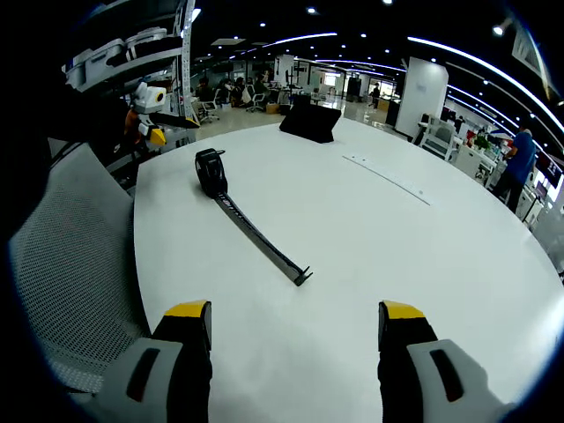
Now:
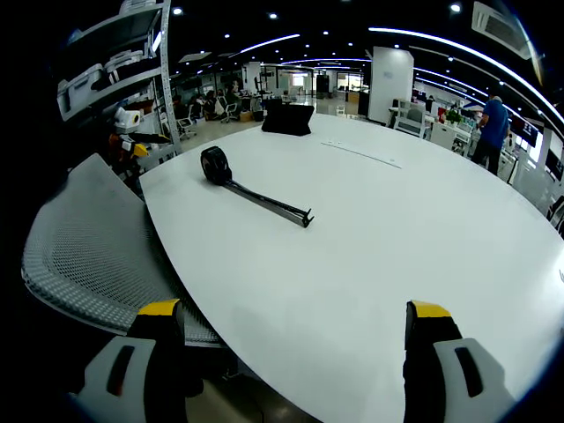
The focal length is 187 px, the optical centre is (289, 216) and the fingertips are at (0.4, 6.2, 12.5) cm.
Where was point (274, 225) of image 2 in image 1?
[262, 274]
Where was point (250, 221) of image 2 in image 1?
[233, 261]
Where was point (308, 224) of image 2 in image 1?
[302, 282]
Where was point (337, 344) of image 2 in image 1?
out of view
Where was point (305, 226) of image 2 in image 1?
[298, 285]
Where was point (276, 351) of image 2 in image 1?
out of view
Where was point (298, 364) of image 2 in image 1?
out of view
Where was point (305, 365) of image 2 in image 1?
out of view
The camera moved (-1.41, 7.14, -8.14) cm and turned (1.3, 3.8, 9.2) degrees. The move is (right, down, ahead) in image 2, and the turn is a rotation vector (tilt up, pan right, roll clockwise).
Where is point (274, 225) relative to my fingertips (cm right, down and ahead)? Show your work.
In image 1: (262, 274)
Lens distortion: small
Corrected for the turn = (262, 274) rotated by (-1.3, -3.8, -9.2) degrees = (259, 284)
Disparity in y = 284 - 225 = 59 px
Pixels from centre = 284 - 216 = 68 px
Depth = (focal length · move down - pixels from centre · move ahead) / disparity = (187 · 7.14 - 68 · (-8.14)) / 59 = (1335.18 - (-553.52)) / 59 = 1888.7 / 59 = 32.0 cm
Right of the camera = (x - centre x) · depth / focal length = (274 - 289) · 32.0 / 187 = -2.6 cm
Down from the camera = (y - centre y) · depth / focal length = (225 - 216) · 32.0 / 187 = 1.5 cm
Offset = (right, down, depth) - fingertips = (-2.6, 1.5, 32.0) - (0.4, 6.2, 12.5) = (-3.0, -4.7, 19.5) cm
Would the fingertips close on that exact spot? no
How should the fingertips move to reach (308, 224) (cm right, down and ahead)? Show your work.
In image 1: (302, 282)
Lens distortion: small
Corrected for the turn = (302, 282) rotated by (-1.3, -3.8, -9.2) degrees = (300, 285)
Disparity in y = 285 - 224 = 61 px
Pixels from centre = 285 - 216 = 69 px
Depth = (focal length · move down - pixels from centre · move ahead) / disparity = (187 · 7.14 - 69 · (-8.14)) / 61 = (1335.18 - (-561.66)) / 61 = 1896.84 / 61 = 31.1 cm
Right of the camera = (x - centre x) · depth / focal length = (308 - 289) · 31.1 / 187 = 3.2 cm
Down from the camera = (y - centre y) · depth / focal length = (224 - 216) · 31.1 / 187 = 1.3 cm
Offset = (right, down, depth) - fingertips = (3.2, 1.3, 31.1) - (0.4, 6.2, 12.5) = (2.8, -4.9, 18.6) cm
Would the fingertips close on that exact spot? no
